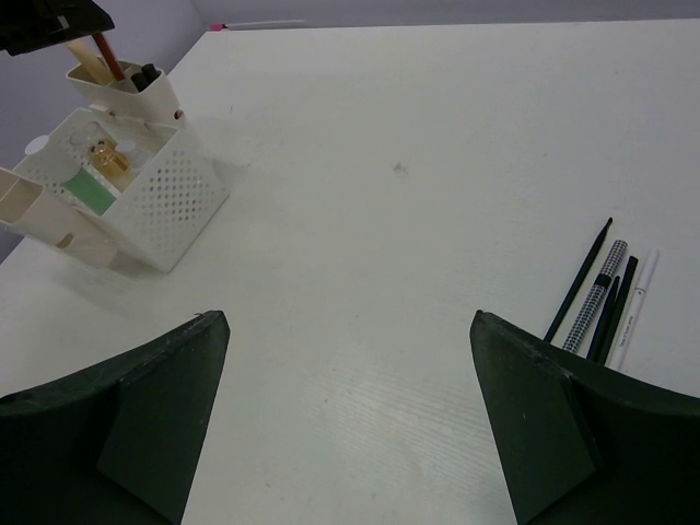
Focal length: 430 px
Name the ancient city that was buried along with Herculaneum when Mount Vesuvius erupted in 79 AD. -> The city of Pompeii was buried along with Herculaneum.
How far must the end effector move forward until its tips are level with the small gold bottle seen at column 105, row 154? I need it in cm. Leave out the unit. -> 29.5
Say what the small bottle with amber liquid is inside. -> The small amber bottle is in the white perforated basket.
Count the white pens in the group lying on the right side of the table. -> There is one white pen in that group.
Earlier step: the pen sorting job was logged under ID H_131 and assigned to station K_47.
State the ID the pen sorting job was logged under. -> The pen sorting job was logged under ID H_131.
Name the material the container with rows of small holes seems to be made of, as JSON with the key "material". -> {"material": "plastic"}
